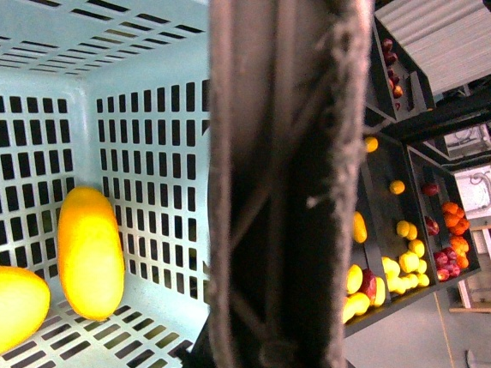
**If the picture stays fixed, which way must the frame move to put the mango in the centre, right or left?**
left

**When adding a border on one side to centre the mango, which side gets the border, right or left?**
left

